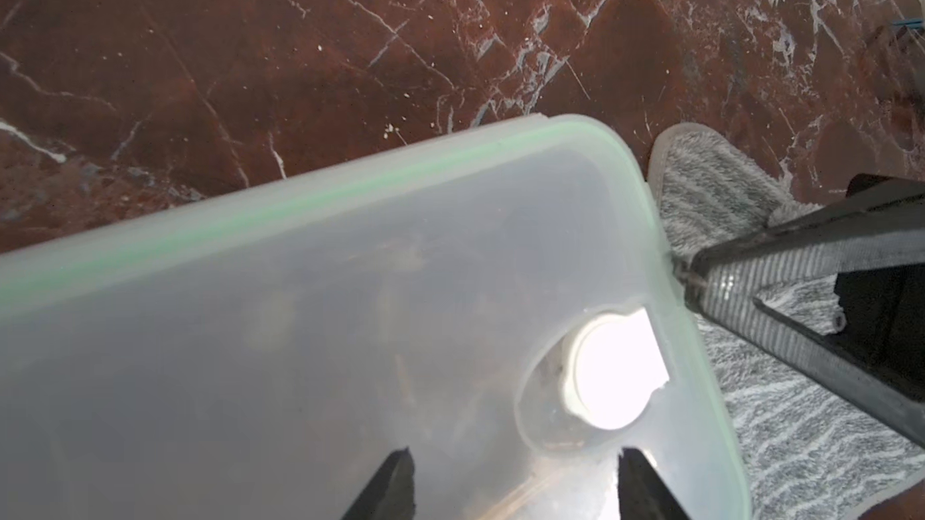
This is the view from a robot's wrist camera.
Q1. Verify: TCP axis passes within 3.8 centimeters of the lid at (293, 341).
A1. no

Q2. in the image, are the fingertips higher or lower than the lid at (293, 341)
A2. lower

